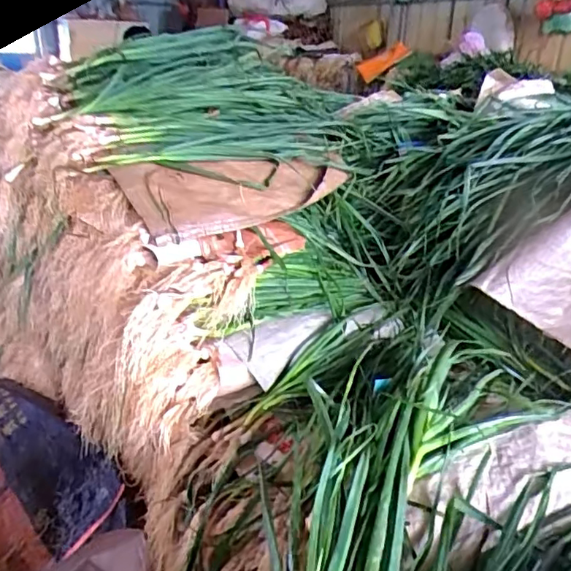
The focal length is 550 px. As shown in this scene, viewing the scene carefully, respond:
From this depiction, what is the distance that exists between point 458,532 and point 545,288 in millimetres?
543

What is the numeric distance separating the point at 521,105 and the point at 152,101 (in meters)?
0.78

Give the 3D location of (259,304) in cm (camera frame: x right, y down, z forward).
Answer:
(-4.4, 3.1, 92.7)

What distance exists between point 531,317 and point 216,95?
0.74m

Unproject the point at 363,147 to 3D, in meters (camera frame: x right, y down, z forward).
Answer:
(0.175, -0.307, 1.226)

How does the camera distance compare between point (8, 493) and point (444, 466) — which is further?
point (8, 493)

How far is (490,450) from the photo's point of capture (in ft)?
2.09

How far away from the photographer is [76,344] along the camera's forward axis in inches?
37.64

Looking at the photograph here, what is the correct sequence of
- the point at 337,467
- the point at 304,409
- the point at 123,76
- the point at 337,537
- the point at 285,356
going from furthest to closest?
1. the point at 123,76
2. the point at 285,356
3. the point at 304,409
4. the point at 337,467
5. the point at 337,537

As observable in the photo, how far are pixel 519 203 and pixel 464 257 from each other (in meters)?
0.14

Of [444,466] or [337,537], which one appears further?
[444,466]

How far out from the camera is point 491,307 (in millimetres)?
1058

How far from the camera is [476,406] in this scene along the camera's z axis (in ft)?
2.48

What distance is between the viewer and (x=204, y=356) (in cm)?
81.9

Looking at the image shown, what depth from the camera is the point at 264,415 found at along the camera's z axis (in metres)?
0.79

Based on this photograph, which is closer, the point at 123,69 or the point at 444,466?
the point at 444,466

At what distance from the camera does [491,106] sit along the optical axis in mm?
1253

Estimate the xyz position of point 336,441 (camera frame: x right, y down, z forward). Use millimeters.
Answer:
(57, 175, 618)

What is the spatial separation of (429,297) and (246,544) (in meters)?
0.64

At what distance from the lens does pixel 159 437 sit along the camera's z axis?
0.78 metres

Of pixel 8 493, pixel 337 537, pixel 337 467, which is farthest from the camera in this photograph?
pixel 8 493

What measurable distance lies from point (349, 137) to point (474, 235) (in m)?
0.35

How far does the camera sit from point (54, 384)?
1.08 meters
